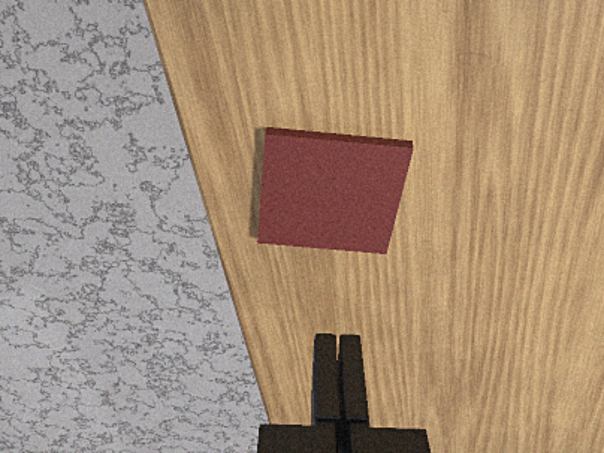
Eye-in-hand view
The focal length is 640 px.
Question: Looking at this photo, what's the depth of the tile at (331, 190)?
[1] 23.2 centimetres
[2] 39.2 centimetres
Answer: 1

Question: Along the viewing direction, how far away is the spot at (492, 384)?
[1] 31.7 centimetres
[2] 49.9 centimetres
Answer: 1

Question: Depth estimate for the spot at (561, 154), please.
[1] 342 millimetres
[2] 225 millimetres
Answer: 2

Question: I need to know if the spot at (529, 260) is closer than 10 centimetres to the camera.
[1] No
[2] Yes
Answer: 1

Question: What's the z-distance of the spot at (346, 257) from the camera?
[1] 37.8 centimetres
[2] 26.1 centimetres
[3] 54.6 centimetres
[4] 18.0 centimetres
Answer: 2

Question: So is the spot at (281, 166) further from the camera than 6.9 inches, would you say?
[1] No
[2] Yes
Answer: 2

